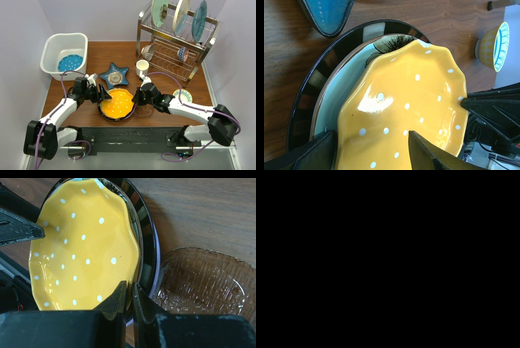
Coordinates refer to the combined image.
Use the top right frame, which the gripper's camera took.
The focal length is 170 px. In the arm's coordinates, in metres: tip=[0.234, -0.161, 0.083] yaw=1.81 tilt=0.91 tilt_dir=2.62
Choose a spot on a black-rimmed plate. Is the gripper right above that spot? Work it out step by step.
Black-rimmed plate: at (307, 94)
Going straight down, the gripper lands at: (364, 129)
Offset right in the image ~ -0.043 m
Offset up in the image ~ 0.035 m
Image right, in the arm's axes = (cos(yaw), sin(yaw)) = (cos(1.81), sin(1.81)) = (-0.237, 0.972)
Image up, in the arm's axes = (-sin(yaw), cos(yaw)) = (-0.972, -0.237)
Move = offset right * image right + offset up * image up = -0.043 * (-0.237, 0.972) + 0.035 * (-0.972, -0.237) = (-0.024, -0.050) m
Target = tip + move = (0.234, -0.161) + (-0.024, -0.050) = (0.210, -0.211) m
Length of the move = sqrt((-0.024)**2 + (-0.050)**2) = 0.055 m
Lined up (within 0.02 m)? 0.055 >= 0.02, so no
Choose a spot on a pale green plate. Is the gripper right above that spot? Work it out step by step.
Pale green plate: at (332, 99)
Going straight down, the gripper lands at: (364, 129)
Offset right in the image ~ -0.027 m
Offset up in the image ~ 0.031 m
Image right, in the arm's axes = (cos(yaw), sin(yaw)) = (cos(1.81), sin(1.81)) = (-0.237, 0.972)
Image up, in the arm's axes = (-sin(yaw), cos(yaw)) = (-0.972, -0.237)
Move = offset right * image right + offset up * image up = -0.027 * (-0.237, 0.972) + 0.031 * (-0.972, -0.237) = (-0.024, -0.034) m
Target = tip + move = (0.234, -0.161) + (-0.024, -0.034) = (0.210, -0.195) m
Length of the move = sqrt((-0.024)**2 + (-0.034)**2) = 0.042 m
Lined up (within 0.02 m)? 0.042 >= 0.02, so no
